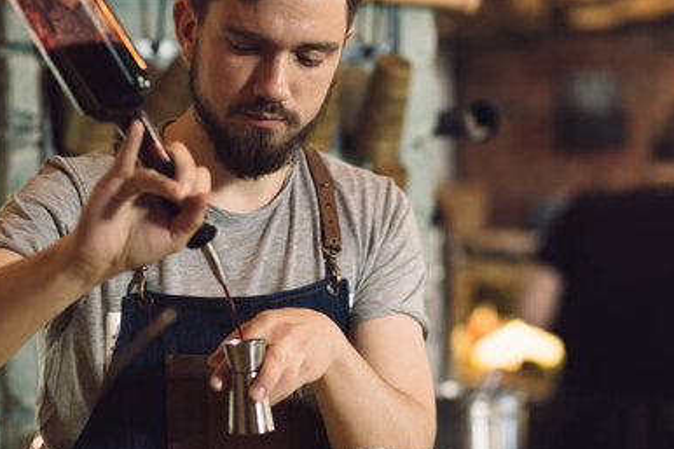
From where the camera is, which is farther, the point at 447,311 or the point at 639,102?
the point at 639,102

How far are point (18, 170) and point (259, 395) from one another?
1.58 meters

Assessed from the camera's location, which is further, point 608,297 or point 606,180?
point 606,180

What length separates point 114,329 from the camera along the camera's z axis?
173cm

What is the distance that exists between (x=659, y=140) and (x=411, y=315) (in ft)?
9.29

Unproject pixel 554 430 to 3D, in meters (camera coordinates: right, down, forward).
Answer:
(0.80, 0.76, 4.68)

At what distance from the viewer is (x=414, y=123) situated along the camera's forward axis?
10.3 ft

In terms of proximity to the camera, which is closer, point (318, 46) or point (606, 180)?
point (318, 46)

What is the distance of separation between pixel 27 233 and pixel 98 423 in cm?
28

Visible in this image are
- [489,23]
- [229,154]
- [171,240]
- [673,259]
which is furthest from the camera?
[489,23]

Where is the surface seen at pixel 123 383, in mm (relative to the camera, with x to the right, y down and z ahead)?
(-292, 217, 1732)

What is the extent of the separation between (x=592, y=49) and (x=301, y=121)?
6.07 m

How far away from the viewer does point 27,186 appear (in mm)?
1697

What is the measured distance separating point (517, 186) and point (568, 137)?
0.50m

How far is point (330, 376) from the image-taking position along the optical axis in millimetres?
1582

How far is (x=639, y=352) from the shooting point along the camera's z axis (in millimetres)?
4330

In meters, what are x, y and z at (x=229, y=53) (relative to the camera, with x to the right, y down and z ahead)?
(-0.14, -0.22, 1.62)

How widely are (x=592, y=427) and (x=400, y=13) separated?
2.00 meters

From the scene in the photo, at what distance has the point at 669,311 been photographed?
425 centimetres

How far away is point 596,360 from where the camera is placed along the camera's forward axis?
443 cm

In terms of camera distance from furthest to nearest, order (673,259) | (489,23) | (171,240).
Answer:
1. (489,23)
2. (673,259)
3. (171,240)

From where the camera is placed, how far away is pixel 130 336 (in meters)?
1.71

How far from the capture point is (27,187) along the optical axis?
170cm
